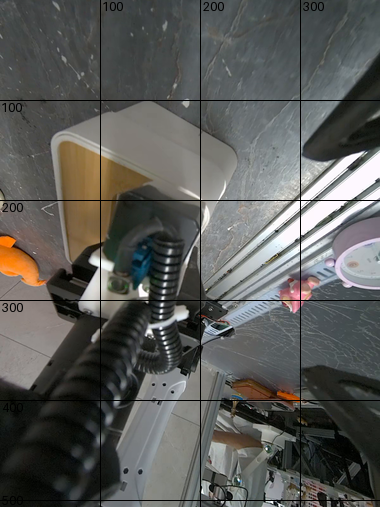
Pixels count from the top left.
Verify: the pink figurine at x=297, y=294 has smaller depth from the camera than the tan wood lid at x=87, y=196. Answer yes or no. No
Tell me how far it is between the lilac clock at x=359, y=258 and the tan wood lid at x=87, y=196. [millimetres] They're about 278 millimeters apart.
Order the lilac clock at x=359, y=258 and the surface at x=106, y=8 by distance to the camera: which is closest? It's the surface at x=106, y=8.
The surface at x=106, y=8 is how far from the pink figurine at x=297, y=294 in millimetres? Around 368 millimeters, point to point.
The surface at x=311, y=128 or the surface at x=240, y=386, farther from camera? My answer is the surface at x=240, y=386.
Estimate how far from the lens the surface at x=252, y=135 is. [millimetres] The camera is 222 millimeters from the surface at x=252, y=135.
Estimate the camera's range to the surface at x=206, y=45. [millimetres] It's roughly 189 millimeters from the lens.
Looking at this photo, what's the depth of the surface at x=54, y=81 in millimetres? I'd estimate 248 millimeters.
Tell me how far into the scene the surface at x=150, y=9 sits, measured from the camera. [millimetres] It's about 185 millimeters away.
